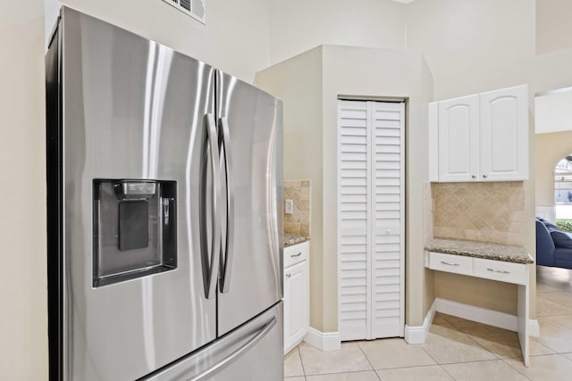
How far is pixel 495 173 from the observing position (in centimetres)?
253

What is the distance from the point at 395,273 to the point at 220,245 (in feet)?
6.31

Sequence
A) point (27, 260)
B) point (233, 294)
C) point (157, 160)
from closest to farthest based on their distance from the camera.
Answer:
point (27, 260), point (157, 160), point (233, 294)

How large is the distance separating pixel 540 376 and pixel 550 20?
2.91 meters

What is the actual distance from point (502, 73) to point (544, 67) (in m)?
0.29

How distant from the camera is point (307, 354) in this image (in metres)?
2.33

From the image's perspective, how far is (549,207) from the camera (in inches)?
271

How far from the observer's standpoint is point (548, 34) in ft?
8.55

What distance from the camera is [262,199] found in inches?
55.3

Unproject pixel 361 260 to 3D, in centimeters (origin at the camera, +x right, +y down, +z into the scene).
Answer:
(64, 60, 249)

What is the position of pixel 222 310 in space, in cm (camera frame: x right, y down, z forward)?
(-25, 47, 115)

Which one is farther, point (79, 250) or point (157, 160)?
point (157, 160)

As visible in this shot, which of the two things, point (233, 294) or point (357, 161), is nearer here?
point (233, 294)

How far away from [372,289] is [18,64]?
8.31 ft

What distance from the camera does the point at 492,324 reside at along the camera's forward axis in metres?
2.82

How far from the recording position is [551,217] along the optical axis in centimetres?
685

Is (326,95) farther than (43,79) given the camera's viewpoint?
Yes

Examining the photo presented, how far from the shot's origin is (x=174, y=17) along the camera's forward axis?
1992 mm

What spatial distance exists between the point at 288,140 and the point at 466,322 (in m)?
2.49

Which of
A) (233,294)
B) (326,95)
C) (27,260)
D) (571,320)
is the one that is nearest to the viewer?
(27,260)

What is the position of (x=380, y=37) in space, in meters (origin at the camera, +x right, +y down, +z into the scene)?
(1.04, -1.69, 3.23)

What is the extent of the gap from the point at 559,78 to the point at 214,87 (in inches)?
118

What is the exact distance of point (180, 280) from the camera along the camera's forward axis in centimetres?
100
